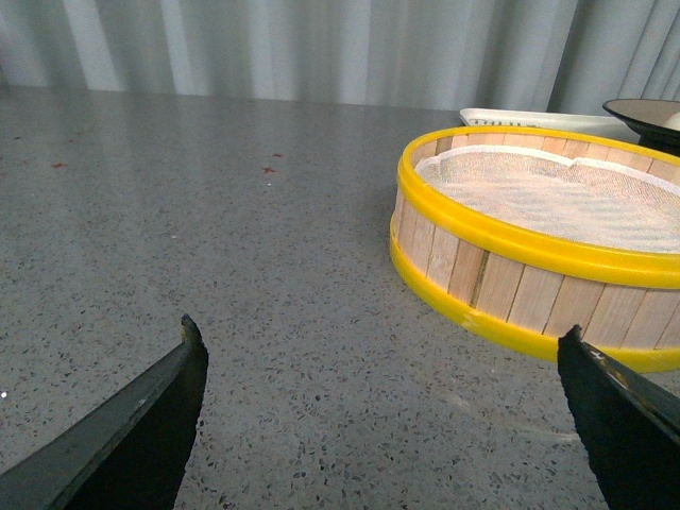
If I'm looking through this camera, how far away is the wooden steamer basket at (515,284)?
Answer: 208 mm
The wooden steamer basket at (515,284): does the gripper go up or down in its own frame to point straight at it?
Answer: down
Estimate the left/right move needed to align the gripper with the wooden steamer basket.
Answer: 78 mm to the right
